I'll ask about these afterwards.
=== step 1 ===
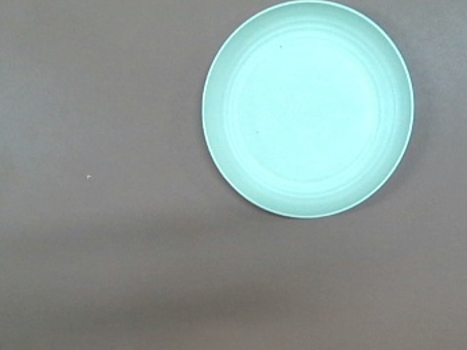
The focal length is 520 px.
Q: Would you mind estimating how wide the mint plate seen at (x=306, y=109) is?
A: ~22.8 cm
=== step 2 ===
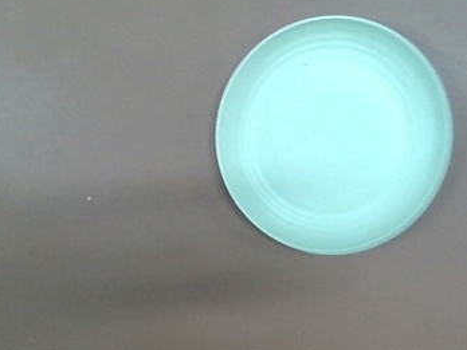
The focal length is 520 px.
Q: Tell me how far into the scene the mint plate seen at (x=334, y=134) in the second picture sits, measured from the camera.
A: ~52.0 cm
